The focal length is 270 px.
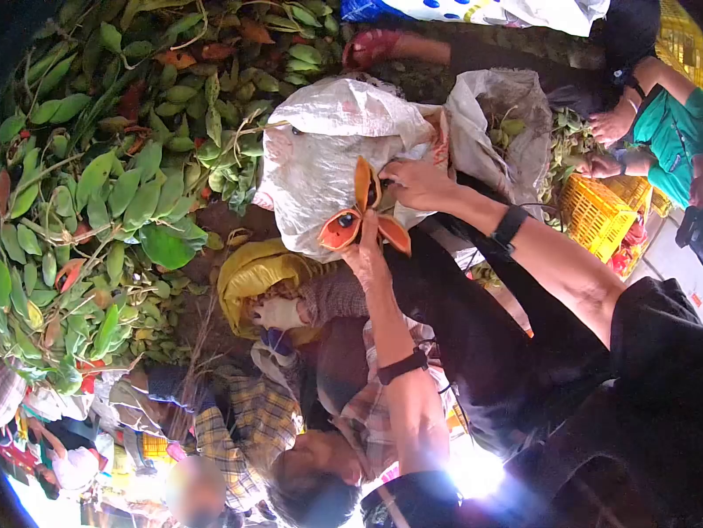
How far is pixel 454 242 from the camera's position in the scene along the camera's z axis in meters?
0.600

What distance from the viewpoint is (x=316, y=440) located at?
18.05 inches

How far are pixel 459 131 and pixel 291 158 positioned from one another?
294mm

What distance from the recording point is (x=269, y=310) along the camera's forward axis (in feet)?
2.239

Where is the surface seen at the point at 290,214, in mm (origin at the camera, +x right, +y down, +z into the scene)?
(-107, -87, 460)

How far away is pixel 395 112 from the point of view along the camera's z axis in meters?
0.360

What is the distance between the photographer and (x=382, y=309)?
0.371m

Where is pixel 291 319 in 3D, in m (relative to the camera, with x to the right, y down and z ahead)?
(-0.149, 0.135, 0.648)

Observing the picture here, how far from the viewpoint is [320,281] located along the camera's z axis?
2.149 feet

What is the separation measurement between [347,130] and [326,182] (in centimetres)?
9.4

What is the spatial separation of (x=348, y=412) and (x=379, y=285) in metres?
0.283

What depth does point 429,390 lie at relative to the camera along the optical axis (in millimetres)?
323

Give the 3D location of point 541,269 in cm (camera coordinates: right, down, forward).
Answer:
(21.9, 0.4, 25.7)

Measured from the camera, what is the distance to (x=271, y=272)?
64.3cm

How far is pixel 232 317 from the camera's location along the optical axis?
835mm
